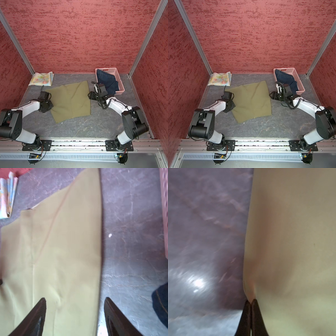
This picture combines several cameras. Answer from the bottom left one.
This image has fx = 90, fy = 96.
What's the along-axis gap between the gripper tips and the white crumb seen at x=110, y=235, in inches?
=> 4.7
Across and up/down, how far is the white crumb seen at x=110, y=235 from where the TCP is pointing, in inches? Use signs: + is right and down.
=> +3.0, -1.0
